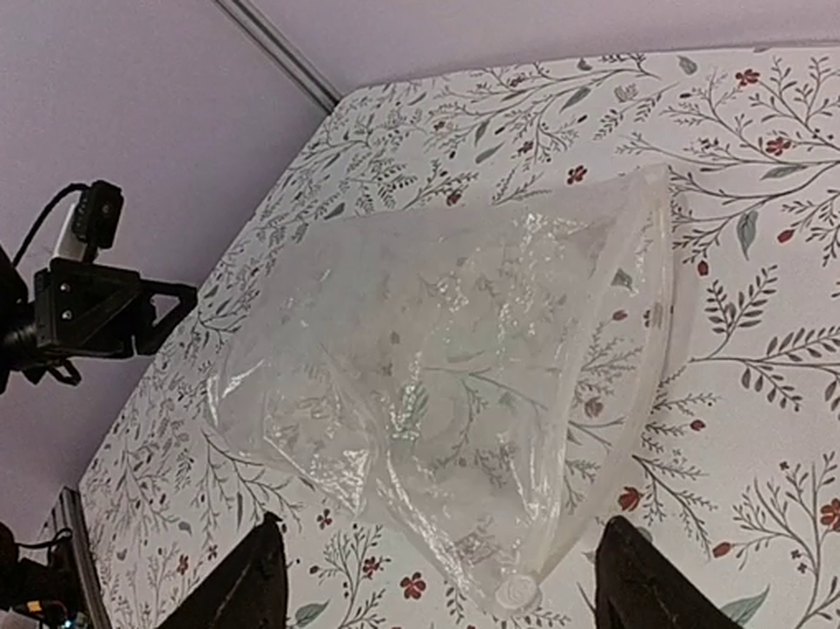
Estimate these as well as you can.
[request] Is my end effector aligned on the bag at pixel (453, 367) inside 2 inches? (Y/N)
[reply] N
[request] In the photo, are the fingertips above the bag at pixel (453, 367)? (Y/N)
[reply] N.
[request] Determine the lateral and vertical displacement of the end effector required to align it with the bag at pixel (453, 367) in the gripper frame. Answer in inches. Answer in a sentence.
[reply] It's 0.5 inches to the right and 5.0 inches down.
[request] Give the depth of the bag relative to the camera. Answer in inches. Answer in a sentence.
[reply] It's about 14.1 inches away.
